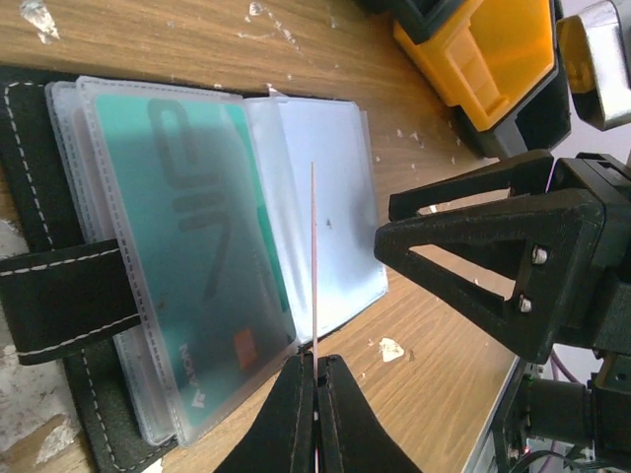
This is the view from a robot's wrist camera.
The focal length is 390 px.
I'd like the distance from the camera to the spot at <461, 336>. Answer in cm.
31.8 centimeters
For the spot at <321, 404> and the spot at <294, 304>, whose distance to the camera is larger?
the spot at <294, 304>
For the log: distance between the spot at <294, 304> and the spot at <596, 349> in cm?
10.7 centimeters
Depth reading at the spot at <596, 349> in cm?
13.2 centimeters
How much distance separates the camera from the spot at <299, 352> in cm?
15.0 centimeters
Of the two, the spot at <489, 48> and the spot at <603, 197>, which one is farther back?
the spot at <489, 48>
If you stretched a string from the spot at <461, 336> straight to the spot at <603, 197>, how long would it be in cm?
21.3 centimeters
